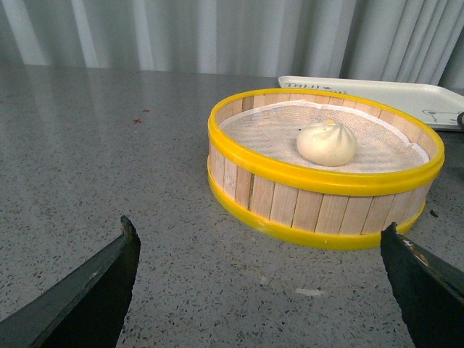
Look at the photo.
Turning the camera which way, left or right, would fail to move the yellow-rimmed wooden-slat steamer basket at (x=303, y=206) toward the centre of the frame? Left
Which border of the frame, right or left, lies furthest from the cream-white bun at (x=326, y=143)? Left
